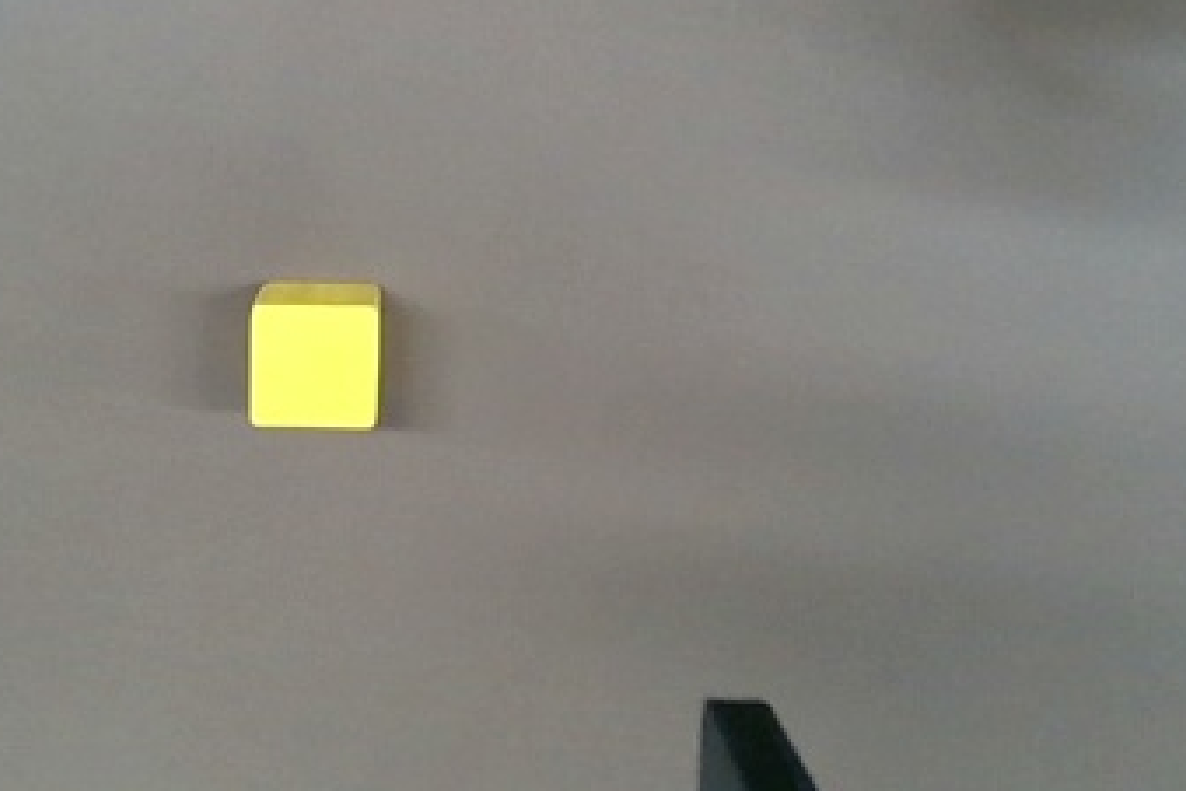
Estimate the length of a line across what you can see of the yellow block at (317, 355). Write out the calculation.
Actual span ≈ 5.0 cm
Opposite edges: (250, 355), (379, 355)
Span in pixels = 379 − 250 = 129 px
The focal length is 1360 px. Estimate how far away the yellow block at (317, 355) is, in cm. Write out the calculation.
Distance from the camera = focal length × actual span / span in pixels = 1360 × 5.0 / 129 = 52.7 cm
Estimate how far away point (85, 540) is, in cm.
58.7
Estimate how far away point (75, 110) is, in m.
0.560
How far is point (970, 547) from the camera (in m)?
0.587
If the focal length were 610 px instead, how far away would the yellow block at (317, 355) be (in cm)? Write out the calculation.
Distance from the camera = focal length × actual span / span in pixels = 610 × 5.0 / 129 = 23.6 cm
